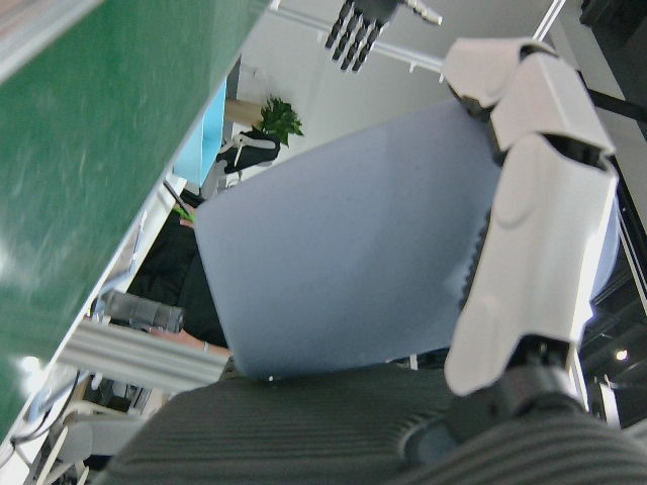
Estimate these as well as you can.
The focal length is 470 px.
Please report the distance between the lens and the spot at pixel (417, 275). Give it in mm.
About 251 mm
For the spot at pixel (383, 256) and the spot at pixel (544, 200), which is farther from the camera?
The spot at pixel (383, 256)
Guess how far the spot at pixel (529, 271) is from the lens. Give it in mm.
About 170 mm
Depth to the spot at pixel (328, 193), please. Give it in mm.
About 249 mm
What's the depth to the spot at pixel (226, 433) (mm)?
About 182 mm
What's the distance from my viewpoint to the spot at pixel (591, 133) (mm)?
About 186 mm
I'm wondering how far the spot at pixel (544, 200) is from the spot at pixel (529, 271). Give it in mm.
About 28 mm
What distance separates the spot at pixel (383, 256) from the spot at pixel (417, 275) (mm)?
About 22 mm
